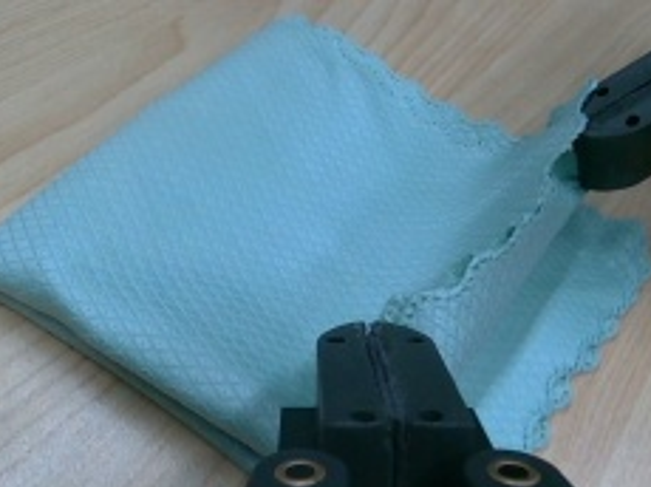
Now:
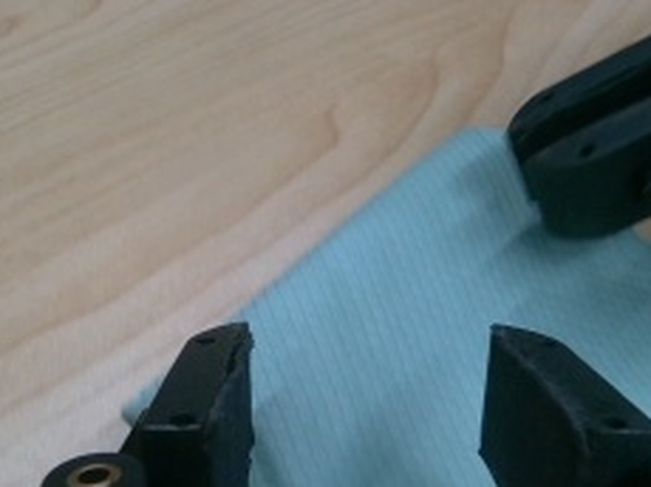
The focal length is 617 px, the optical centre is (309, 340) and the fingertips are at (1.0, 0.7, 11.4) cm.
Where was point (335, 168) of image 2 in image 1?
[181, 70]
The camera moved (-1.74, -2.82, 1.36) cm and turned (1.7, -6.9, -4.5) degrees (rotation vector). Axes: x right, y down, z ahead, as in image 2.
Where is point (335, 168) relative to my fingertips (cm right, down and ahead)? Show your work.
Match in image 1: (181, 70)
Lens distortion: small
With the camera's turn undone = (181, 70) rotated by (-1.7, 6.9, 4.5) degrees = (278, 89)
Shift in y = 89 − 168 = -79 px
Pixels from centre = 89 − 340 = -251 px
Depth = (focal length × move down − pixels from centre × move ahead) / shift = (617 × (-2.82) − (-251) × 1.36) / (-79) = (-1739.94 − (-341.36)) / (-79) = -1398.58 / (-79) = 17.7 cm
Right of the camera = (x − centre x) × depth / focal length = (335 − 309) × 17.7 / 617 = 0.7 cm
Down from the camera = (y − centre y) × depth / focal length = (168 − 340) × 17.7 / 617 = -4.9 cm
Offset = (right, down, depth) − fingertips = (0.7, -4.9, 17.7) − (1.0, 0.7, 11.4) = (-0.3, -5.6, 6.3) cm
Between the fingers? no
